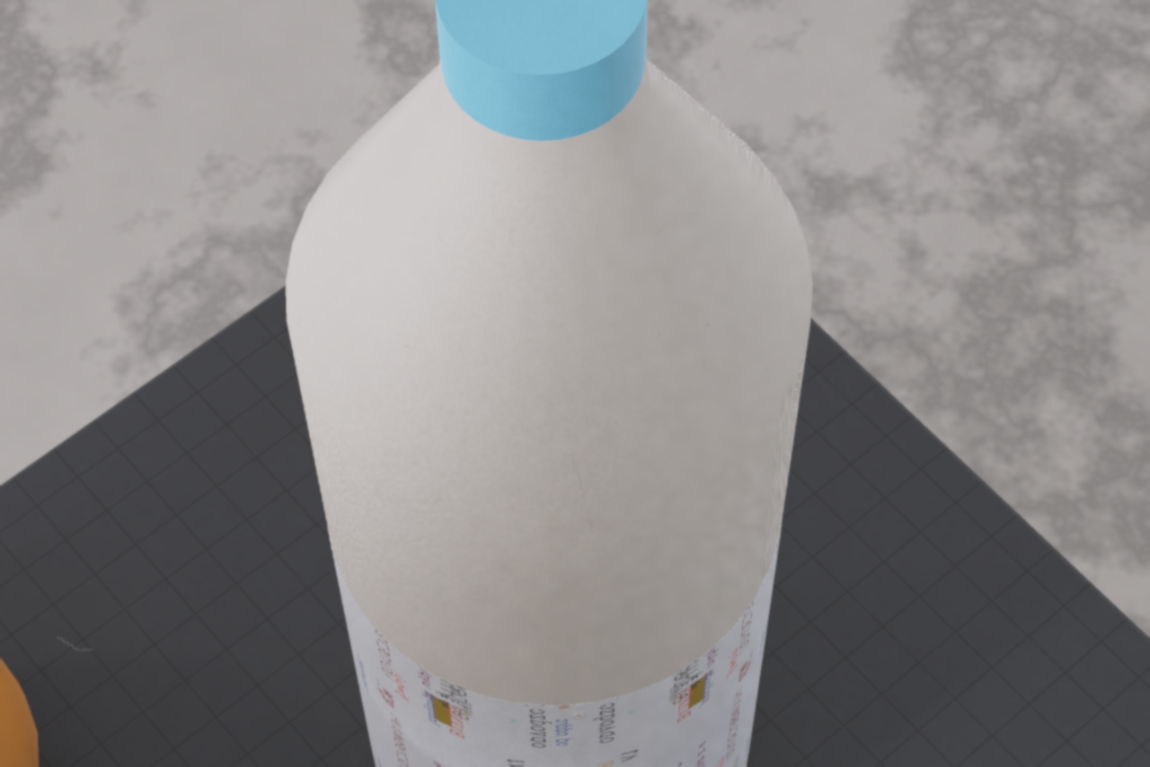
[request] What's the z-distance of the bottle located at (552, 400) from the camera, in cm? Digits only.
[reply] 40
[request] Of the point at (378, 744) and the point at (395, 82), which has the smaller depth?
[reply] point at (378, 744)
[request] What's the depth of the point at (535, 764) in this frame, in cm? Digits only.
[reply] 50
[request] Find the distance between the point at (75, 692) and the camera. Measure in cm. Digits only.
[reply] 65
